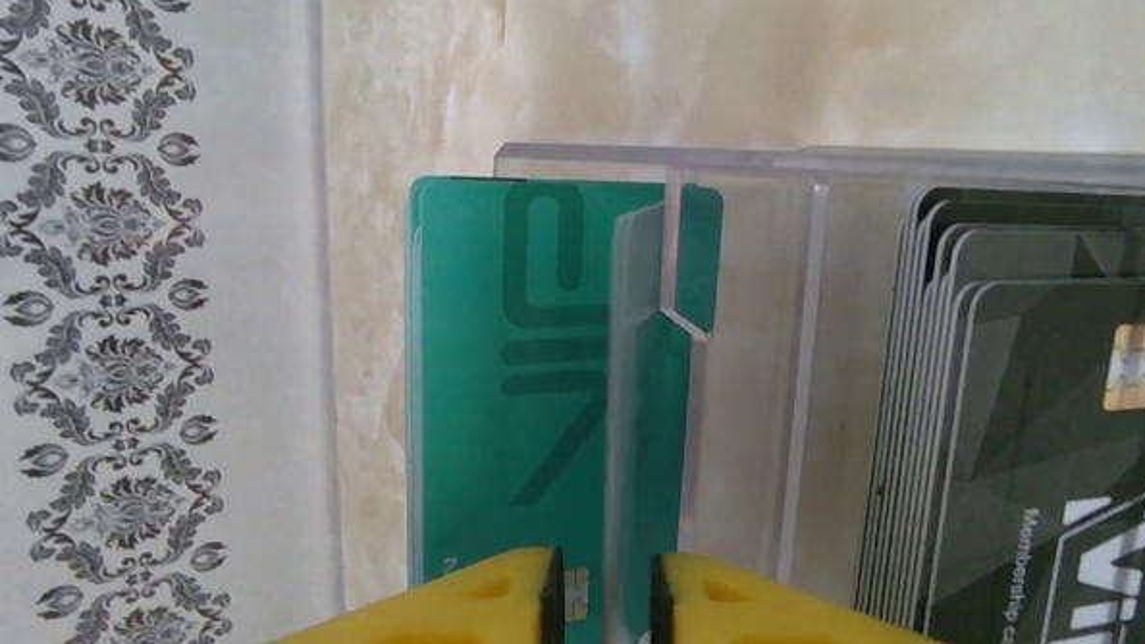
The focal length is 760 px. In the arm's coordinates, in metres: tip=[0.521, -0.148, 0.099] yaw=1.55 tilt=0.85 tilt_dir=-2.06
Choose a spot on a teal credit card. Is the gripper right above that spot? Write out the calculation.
Teal credit card: pixel (507, 257)
Going straight down, the gripper lands at: (898, 456)
Gap right in the picture ≈ -0.034 m
Gap up in the picture ≈ 0.040 m
Picture right, in the arm's axes = (cos(yaw), sin(yaw)) = (cos(1.55), sin(1.55)) = (0.021, 1.000)
Picture up, in the arm's axes = (-sin(yaw), cos(yaw)) = (-1.000, 0.021)
Move = gap right × picture right + gap up × picture up = -0.034 × (0.021, 1.000) + 0.040 × (-1.000, 0.021) = (-0.041, -0.033) m
Target = tip + move = (0.521, -0.148) + (-0.041, -0.033) = (0.480, -0.181) m
Length of the move = √((-0.041)² + (-0.033)²) = 0.053 m
Lined up (within 0.02 m)? 0.053 ≥ 0.02, so no
